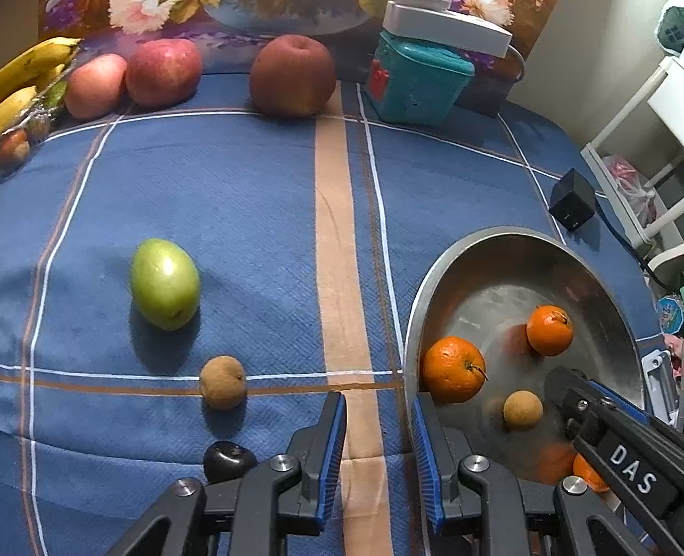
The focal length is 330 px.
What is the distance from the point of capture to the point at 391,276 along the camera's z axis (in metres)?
0.20

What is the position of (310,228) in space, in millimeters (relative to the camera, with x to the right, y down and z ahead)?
(-21, -32, 207)

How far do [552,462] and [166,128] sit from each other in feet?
1.31

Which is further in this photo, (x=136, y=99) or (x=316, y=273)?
(x=136, y=99)

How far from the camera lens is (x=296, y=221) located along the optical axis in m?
0.21

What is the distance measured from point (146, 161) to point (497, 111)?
0.40 metres

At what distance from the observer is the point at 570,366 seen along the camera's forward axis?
20.7cm

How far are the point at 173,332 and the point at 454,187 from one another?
0.784 ft

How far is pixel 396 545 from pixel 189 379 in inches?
5.60

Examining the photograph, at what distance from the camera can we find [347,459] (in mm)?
149

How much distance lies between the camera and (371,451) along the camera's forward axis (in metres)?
0.15

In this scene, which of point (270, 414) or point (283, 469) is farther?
point (270, 414)

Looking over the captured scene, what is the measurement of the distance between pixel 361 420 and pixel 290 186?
15.8 centimetres

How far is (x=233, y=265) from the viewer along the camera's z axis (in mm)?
185

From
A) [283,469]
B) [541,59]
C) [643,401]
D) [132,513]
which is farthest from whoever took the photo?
[541,59]

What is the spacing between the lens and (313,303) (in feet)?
0.60

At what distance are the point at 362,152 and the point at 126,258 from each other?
7.57 inches

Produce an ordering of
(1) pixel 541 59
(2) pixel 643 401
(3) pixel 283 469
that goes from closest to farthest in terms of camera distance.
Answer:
(3) pixel 283 469 < (2) pixel 643 401 < (1) pixel 541 59

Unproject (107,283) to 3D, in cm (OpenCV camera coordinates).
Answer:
(-14.6, -0.1, 16.5)

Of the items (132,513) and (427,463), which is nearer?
(427,463)

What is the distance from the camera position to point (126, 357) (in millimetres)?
149

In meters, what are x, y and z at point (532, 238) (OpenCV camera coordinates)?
(0.142, -0.033, 0.215)

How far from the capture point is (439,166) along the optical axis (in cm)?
27.2
